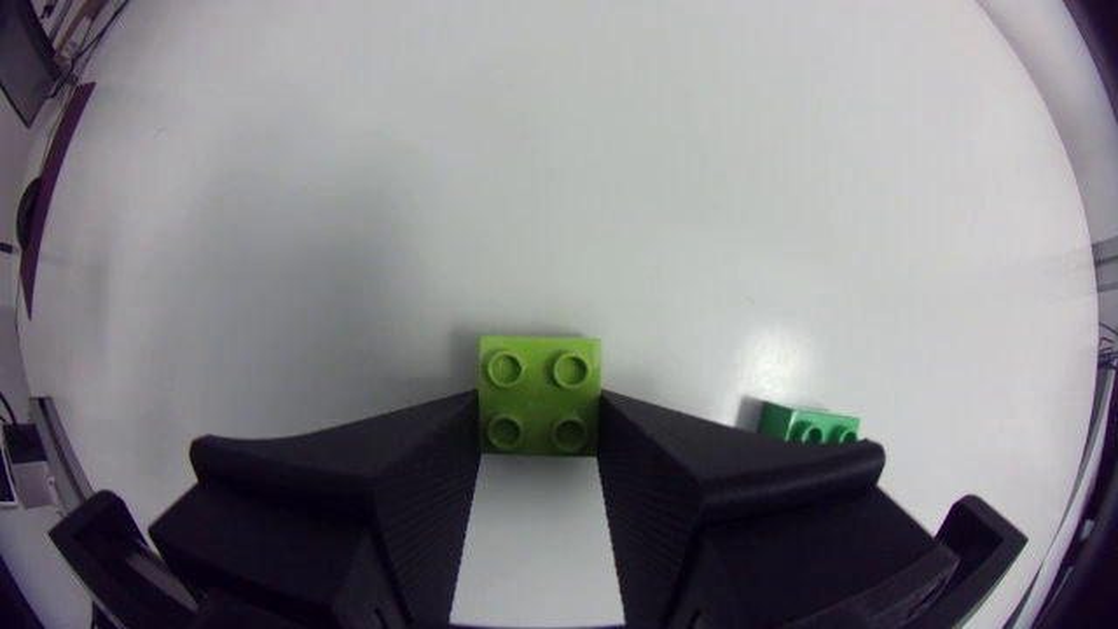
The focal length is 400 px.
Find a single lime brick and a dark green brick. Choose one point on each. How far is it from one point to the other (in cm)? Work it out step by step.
Single lime brick: pixel (540, 388), depth ≈ 10.2 cm
Dark green brick: pixel (809, 421), depth ≈ 9.1 cm
Gap across the image ≈ 7.8 cm
Depth gap = 10.2 - 9.1 = 1.1 cm
Total distance = √(gap across the image² + depth gap²) = √(7.8² + 1.1²) = 7.9 cm
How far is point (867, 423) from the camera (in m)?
0.110
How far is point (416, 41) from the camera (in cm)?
13.6
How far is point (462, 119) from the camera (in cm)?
13.0
